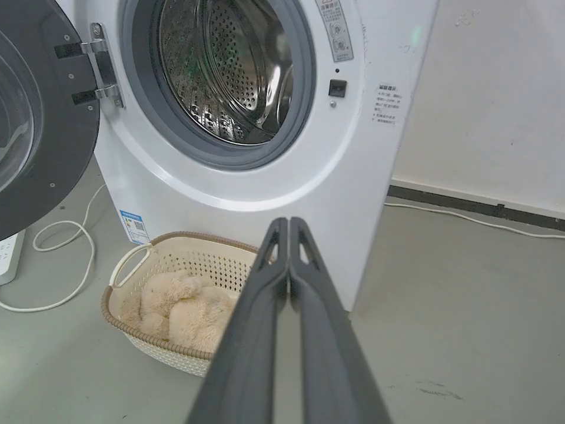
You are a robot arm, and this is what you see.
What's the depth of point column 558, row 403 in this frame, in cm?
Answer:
The camera sees point column 558, row 403 at a depth of 51.5 centimetres.
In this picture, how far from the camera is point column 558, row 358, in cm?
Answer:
The estimated depth of point column 558, row 358 from the camera is 58.3 centimetres.
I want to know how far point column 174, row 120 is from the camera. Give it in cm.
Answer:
Looking through the camera, point column 174, row 120 is about 56.4 centimetres away.
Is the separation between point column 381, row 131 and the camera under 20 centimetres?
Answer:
nope
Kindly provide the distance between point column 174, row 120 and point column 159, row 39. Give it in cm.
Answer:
Between point column 174, row 120 and point column 159, row 39, the distance is 14.3 centimetres.
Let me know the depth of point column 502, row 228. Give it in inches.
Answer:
Measured from the camera, point column 502, row 228 is 35.6 inches away.
